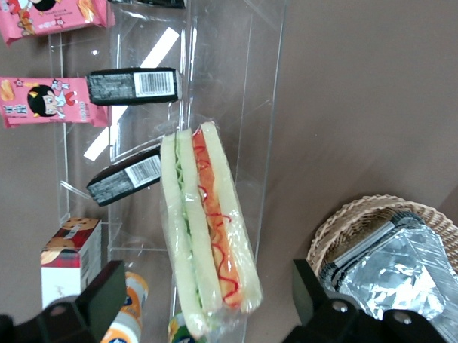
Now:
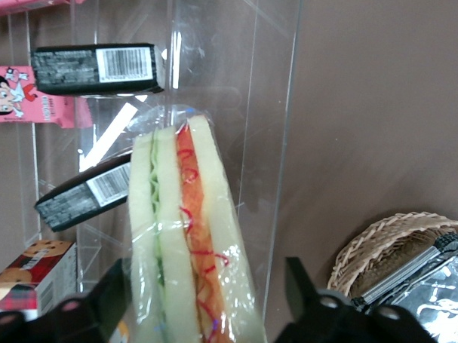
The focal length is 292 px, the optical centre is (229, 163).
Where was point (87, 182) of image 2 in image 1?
[125, 170]
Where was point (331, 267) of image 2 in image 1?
[311, 240]
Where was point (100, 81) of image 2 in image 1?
[136, 96]
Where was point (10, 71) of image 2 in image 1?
[55, 82]
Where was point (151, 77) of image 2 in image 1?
[173, 93]
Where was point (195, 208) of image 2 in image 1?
[209, 186]
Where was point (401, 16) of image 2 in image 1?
[368, 33]
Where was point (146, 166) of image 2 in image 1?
[172, 158]
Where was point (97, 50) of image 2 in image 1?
[134, 74]
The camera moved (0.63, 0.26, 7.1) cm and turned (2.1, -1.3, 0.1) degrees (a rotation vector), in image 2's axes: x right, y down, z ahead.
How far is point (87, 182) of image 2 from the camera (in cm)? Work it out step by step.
In image 1: (125, 170)
Lens distortion: small
Corrected for the turn = (125, 170) rotated by (-2.1, 1.3, -0.1) degrees = (132, 181)
Disparity in x = 132 - 87 = 45 px
Pixels from centre = 132 - 229 = -97 px
Depth = (focal length · move right - pixels from centre · move ahead) / disparity = (292 · 0.63 - (-97) · 7.1) / 45 = (183.96 - (-688.7)) / 45 = 872.66 / 45 = 19.4 cm
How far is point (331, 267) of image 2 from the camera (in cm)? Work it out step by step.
In image 1: (311, 240)
Lens distortion: small
Corrected for the turn = (311, 240) rotated by (-2.1, 1.3, -0.1) degrees = (319, 252)
Disparity in y = 252 - 267 = -15 px
Pixels from centre = 252 - 163 = 89 px
Depth = (focal length · move down - pixels from centre · move ahead) / disparity = (292 · 0.26 - 89 · 7.1) / (-15) = (75.92 - 631.9) / (-15) = -555.98 / (-15) = 37.1 cm
